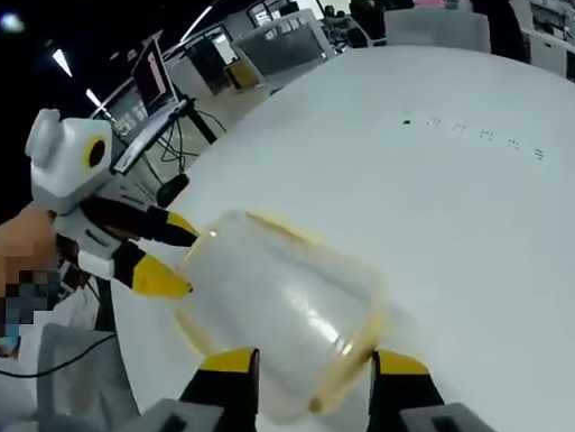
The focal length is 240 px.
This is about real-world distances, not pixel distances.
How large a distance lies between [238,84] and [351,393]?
15.962ft

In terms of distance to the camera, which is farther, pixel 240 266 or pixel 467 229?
pixel 240 266

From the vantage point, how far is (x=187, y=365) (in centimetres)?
21.9

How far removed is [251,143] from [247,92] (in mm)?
3846

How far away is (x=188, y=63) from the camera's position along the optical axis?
12.674ft

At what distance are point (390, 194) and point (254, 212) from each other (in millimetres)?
178

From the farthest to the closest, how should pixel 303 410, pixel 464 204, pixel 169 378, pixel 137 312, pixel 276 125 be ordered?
pixel 276 125
pixel 137 312
pixel 169 378
pixel 464 204
pixel 303 410

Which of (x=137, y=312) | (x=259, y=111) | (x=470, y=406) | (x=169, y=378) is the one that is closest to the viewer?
(x=470, y=406)

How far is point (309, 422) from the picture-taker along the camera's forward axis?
13.3cm

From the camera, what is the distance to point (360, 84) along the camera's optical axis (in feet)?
1.504

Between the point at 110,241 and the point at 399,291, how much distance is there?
0.236 m

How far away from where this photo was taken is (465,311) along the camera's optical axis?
5.19 inches

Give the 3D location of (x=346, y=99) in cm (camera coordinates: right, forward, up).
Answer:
(11.5, 43.0, 24.1)

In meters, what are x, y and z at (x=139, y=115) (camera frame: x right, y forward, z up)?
(-3.133, 3.939, 2.167)

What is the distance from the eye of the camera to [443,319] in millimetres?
139

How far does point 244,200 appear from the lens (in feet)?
1.165

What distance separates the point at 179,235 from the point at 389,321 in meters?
0.206

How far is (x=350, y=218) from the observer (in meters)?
0.243

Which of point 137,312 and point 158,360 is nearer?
point 158,360

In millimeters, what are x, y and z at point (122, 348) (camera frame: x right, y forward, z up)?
(-301, 294, -222)

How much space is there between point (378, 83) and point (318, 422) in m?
0.567

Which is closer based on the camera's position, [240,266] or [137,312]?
[240,266]

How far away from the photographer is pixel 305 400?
14.6cm
